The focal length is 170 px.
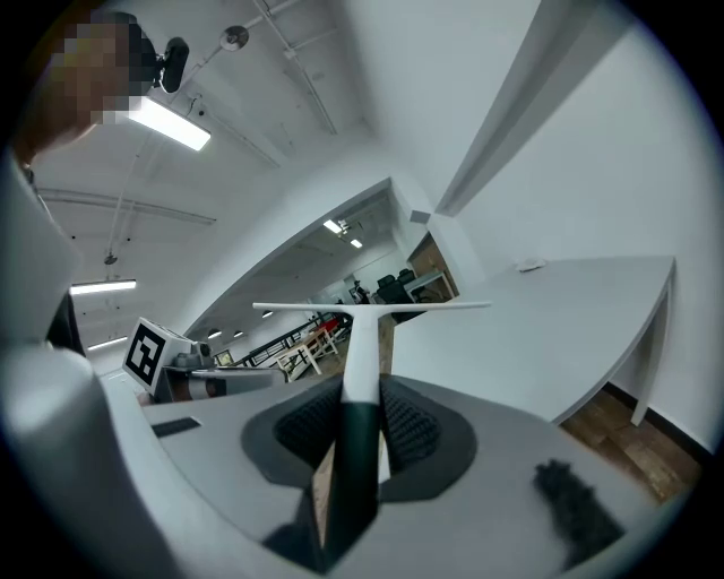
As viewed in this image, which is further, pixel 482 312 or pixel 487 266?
pixel 487 266

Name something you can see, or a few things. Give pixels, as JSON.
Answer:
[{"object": "crosswise blade", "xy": [368, 308]}]

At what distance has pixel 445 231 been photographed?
1.683 meters

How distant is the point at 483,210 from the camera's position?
1085 mm

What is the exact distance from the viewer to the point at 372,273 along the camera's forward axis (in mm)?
5764

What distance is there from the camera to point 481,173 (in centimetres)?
87.1

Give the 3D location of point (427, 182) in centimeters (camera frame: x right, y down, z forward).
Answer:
(60.8, -107.1, 143.0)

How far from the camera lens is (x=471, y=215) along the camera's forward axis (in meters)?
1.291

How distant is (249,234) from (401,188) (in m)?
2.246

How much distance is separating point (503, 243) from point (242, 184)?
3.540 m

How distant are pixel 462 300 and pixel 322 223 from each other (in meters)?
1.955

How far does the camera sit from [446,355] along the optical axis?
539mm

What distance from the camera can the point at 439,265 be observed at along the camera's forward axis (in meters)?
3.173

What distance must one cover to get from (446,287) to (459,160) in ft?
9.484

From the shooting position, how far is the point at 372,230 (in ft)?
18.291

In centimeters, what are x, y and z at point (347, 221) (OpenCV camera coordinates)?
(-41.0, -183.3, 412.6)

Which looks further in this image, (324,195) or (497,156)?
(324,195)

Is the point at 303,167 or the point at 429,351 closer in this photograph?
the point at 429,351
